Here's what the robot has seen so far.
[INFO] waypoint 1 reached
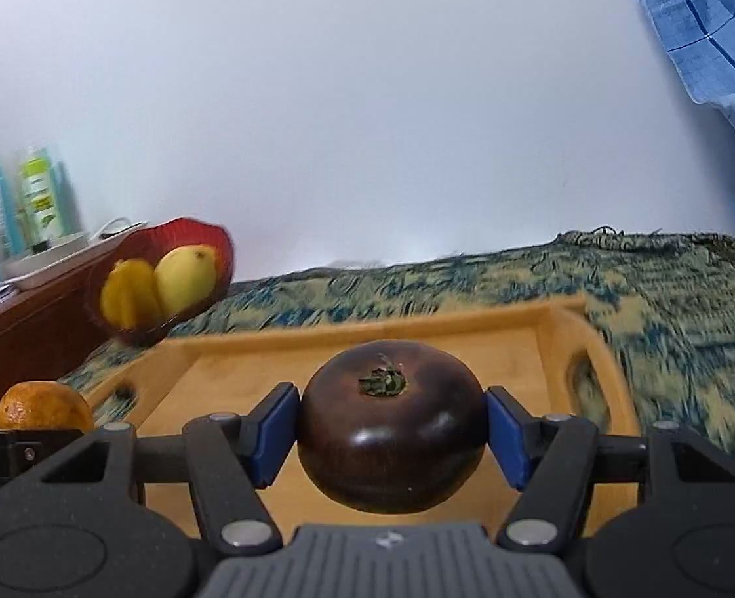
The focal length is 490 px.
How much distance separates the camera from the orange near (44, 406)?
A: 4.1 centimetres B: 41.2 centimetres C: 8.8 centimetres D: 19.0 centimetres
D
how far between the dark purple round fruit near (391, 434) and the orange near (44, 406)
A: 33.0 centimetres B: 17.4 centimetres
B
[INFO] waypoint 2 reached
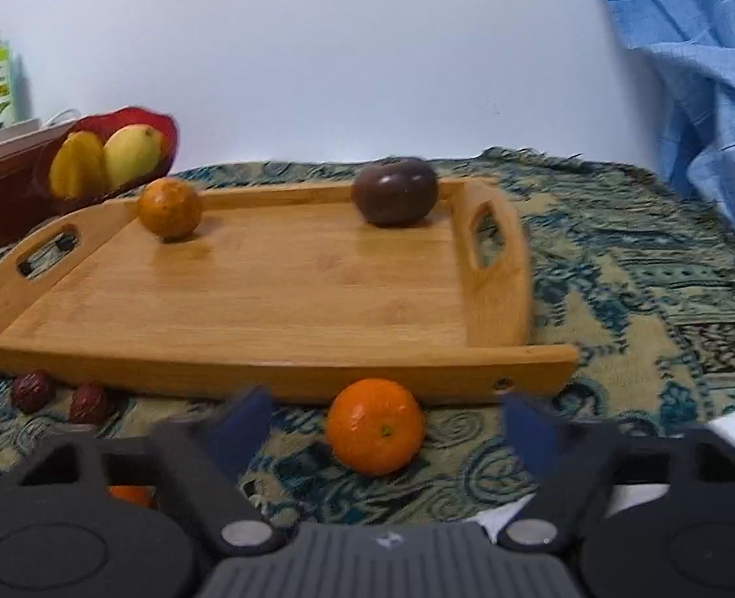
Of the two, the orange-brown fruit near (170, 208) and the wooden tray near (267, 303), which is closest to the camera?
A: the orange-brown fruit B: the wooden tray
B
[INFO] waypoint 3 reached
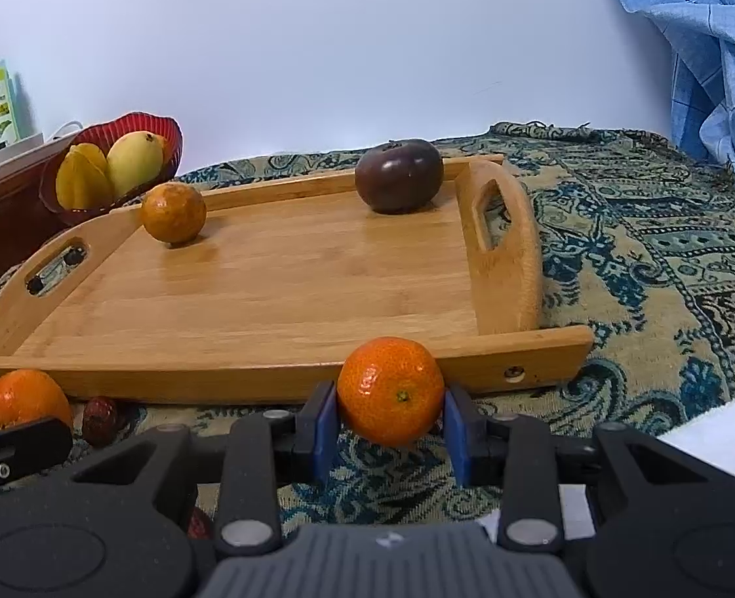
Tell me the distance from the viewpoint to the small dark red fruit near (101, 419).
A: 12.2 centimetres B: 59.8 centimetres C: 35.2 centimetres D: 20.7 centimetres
D
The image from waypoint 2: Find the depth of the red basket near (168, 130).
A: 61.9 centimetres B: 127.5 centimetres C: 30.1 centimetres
A
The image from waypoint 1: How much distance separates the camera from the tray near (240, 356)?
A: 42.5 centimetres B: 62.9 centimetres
A
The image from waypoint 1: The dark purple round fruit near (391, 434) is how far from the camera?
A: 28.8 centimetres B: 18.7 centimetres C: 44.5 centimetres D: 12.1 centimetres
D
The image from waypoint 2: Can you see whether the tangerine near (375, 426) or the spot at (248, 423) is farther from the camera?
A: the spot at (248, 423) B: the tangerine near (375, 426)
B
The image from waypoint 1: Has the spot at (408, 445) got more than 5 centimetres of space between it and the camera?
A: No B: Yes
B
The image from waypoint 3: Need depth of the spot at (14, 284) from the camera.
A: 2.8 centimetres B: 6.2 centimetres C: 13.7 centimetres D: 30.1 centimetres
D
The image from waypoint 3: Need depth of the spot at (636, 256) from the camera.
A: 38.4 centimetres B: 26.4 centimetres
B
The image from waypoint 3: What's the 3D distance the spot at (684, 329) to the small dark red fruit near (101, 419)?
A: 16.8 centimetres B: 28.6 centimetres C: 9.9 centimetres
B
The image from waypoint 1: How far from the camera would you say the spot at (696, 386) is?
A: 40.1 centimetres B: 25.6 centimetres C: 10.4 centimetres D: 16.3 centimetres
B
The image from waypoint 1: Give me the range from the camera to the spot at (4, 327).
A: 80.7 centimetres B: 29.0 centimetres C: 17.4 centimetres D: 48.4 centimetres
D
